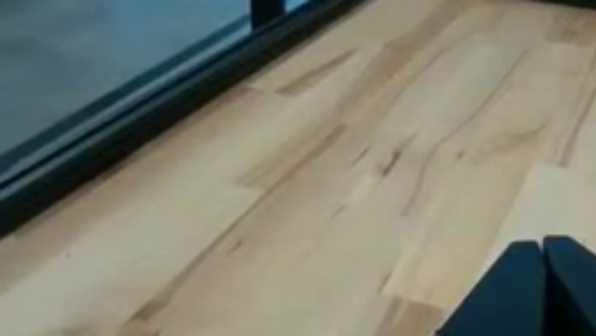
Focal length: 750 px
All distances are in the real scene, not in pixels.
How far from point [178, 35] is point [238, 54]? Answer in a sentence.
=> It's about 2278 millimetres.
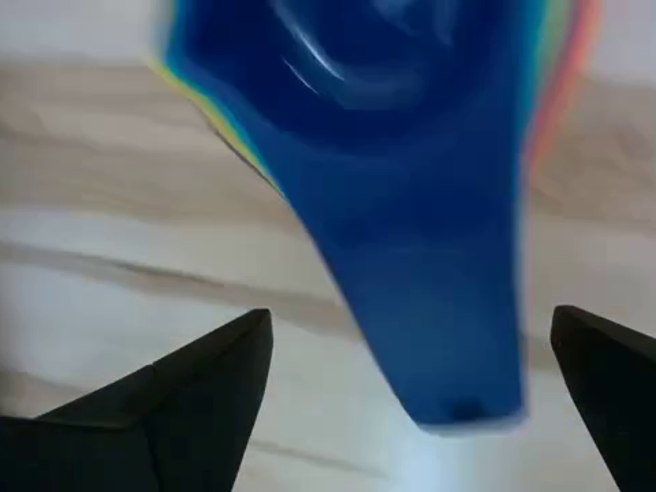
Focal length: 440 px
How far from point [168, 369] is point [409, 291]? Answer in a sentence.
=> It's about 101 millimetres.
